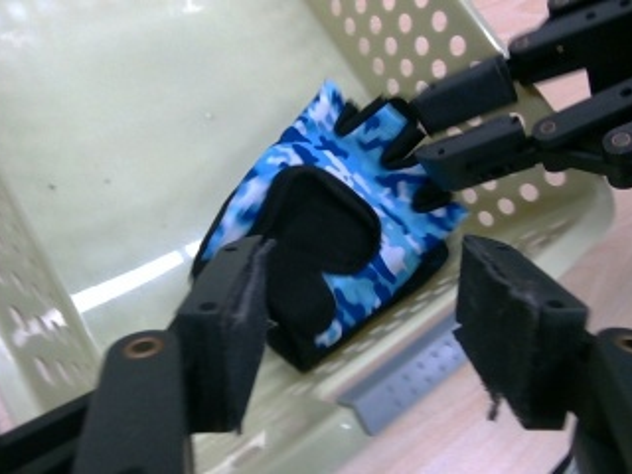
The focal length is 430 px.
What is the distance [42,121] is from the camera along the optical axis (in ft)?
0.66

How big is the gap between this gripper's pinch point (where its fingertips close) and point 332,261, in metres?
0.08

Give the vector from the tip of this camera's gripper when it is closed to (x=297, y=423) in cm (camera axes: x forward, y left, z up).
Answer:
(1.1, 1.9, -4.7)

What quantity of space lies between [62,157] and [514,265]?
0.20 m

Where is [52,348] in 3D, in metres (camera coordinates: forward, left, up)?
(0.125, 0.075, -0.032)

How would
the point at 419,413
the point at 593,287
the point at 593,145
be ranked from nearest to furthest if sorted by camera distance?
the point at 593,145
the point at 419,413
the point at 593,287

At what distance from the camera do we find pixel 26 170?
0.625 feet

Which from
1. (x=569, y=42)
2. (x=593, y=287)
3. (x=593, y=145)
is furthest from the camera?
(x=593, y=287)

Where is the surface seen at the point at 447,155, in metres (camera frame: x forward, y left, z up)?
(0.161, -0.050, 0.031)

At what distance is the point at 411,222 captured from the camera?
8.30 inches

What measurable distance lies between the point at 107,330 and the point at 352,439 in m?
0.12

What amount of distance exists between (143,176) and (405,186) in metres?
0.13

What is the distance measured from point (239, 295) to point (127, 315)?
124 millimetres

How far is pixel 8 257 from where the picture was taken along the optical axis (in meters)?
0.14

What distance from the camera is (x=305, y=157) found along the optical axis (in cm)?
19.6

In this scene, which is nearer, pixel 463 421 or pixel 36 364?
pixel 36 364

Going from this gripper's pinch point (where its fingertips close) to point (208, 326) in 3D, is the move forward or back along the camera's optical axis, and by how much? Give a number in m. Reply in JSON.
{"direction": "back", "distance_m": 0.044}

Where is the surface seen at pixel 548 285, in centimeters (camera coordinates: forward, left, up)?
(7.4, -4.1, -0.9)

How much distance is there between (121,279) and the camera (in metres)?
0.19

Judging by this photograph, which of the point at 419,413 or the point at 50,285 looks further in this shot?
the point at 419,413

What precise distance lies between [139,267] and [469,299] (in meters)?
0.15

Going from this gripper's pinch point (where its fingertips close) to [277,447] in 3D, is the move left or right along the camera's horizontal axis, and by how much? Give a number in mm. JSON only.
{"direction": "left", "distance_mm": 24}

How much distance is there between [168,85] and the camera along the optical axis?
0.735 ft

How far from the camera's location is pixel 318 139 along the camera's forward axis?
209mm

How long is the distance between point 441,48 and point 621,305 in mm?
193

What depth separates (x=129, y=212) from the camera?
19.7 centimetres

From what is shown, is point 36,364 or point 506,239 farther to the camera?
point 506,239
